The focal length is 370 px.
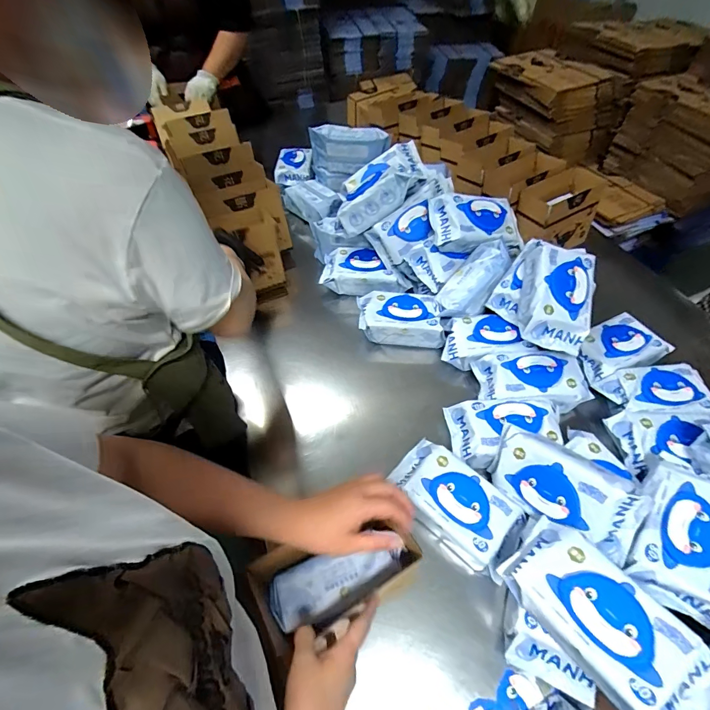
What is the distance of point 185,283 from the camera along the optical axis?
1.344ft

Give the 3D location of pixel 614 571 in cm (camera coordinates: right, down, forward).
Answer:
(31.4, 26.2, 45.3)

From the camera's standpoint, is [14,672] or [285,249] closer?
[14,672]

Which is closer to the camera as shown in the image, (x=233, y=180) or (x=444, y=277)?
(x=444, y=277)

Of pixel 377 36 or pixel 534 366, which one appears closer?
pixel 534 366

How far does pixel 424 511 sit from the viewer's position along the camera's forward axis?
1.894 ft

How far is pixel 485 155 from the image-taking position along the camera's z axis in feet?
3.316

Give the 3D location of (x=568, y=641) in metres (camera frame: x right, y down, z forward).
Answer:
(0.242, 0.325, 0.425)

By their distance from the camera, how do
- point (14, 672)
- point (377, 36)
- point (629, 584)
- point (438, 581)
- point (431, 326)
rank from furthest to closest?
point (377, 36), point (431, 326), point (438, 581), point (629, 584), point (14, 672)

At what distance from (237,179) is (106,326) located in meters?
0.636

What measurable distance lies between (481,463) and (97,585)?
0.578 meters

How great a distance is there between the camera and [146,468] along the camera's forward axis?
0.380 m

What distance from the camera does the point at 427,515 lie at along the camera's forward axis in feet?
1.899

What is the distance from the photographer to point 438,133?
1058mm

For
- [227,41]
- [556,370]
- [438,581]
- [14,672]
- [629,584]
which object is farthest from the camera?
[227,41]

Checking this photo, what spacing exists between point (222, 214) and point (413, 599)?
31.61 inches

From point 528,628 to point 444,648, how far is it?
0.411 ft

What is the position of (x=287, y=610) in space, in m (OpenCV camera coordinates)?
(-0.083, 0.315, 0.461)

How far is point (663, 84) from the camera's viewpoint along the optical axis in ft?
3.328

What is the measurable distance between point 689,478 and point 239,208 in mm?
938

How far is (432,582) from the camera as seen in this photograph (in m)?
0.589

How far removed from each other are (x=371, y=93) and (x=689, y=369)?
1.157m

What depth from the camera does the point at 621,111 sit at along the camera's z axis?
1066 millimetres
